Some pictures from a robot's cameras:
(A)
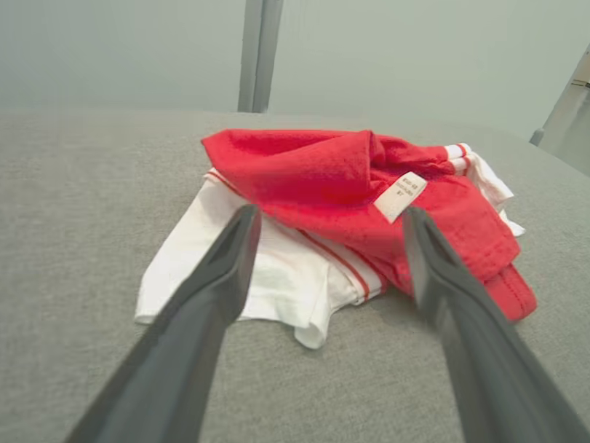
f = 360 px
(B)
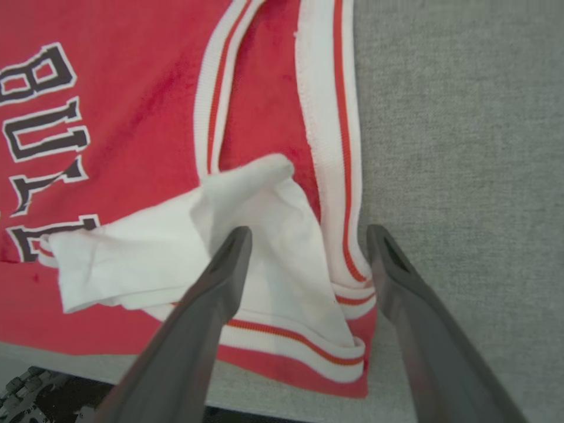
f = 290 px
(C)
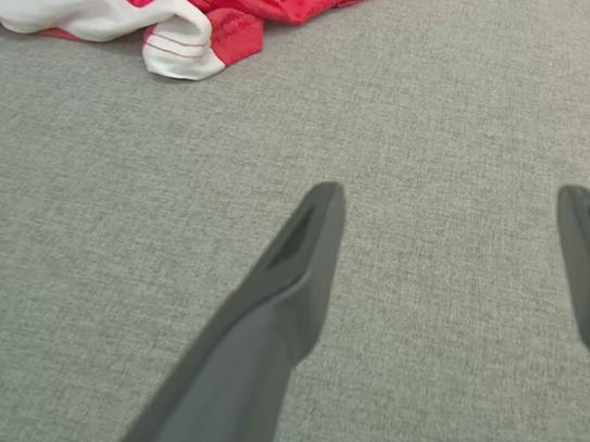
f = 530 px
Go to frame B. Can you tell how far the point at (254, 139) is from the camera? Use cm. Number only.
12.2

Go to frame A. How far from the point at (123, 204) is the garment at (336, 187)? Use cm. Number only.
15.6

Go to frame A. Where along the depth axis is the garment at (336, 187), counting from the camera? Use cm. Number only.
21.8

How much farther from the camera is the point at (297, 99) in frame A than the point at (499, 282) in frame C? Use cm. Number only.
63.0

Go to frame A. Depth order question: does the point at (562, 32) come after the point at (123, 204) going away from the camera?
Yes.

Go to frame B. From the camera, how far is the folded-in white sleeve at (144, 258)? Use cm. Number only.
12.6

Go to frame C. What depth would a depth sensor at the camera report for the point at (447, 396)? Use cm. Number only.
16.6

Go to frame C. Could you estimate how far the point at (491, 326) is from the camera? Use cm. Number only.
17.6

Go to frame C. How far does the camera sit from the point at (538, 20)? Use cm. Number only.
29.1

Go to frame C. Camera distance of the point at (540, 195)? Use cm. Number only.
20.4

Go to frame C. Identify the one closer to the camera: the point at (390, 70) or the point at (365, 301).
point at (365, 301)

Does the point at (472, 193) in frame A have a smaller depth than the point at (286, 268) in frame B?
No.

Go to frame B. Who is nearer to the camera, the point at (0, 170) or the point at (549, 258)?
point at (549, 258)

